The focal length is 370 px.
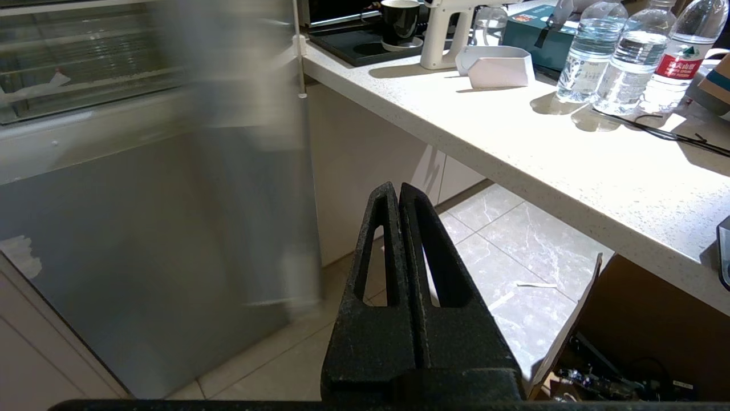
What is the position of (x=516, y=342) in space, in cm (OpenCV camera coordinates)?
(48.9, 44.7, 116.9)

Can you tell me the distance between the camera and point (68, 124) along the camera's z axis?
629 millimetres

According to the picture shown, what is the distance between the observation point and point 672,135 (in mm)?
569

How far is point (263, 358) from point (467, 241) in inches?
34.69

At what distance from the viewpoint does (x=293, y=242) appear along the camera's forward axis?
101.7 cm

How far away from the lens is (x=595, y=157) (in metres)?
0.526

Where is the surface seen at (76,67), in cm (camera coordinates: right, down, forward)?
(-48.2, -22.7, 61.2)

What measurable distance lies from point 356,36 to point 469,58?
0.327 m

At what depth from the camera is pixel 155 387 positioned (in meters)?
0.985

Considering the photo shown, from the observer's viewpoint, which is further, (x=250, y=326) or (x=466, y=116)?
(x=250, y=326)

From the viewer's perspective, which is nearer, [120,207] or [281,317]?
[120,207]

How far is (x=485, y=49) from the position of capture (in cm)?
72.5

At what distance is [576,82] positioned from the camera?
2.092 feet

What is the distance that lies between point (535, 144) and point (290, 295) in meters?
0.842

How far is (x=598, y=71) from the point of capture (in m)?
0.622

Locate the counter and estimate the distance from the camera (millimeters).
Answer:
(513, 142), 554 millimeters

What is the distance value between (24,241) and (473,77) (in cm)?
83.6

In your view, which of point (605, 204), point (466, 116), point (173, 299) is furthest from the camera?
point (173, 299)
